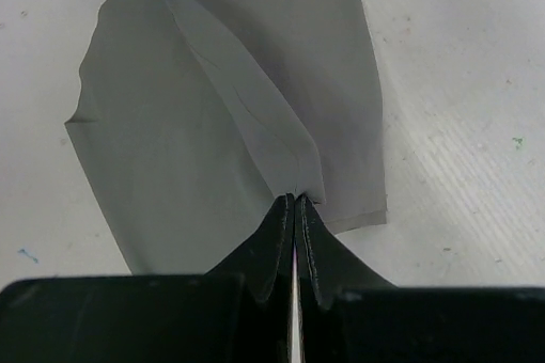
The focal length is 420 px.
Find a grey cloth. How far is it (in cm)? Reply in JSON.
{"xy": [231, 97], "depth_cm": 18.8}
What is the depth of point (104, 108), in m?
0.267
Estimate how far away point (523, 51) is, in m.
0.227
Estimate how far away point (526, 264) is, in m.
0.223
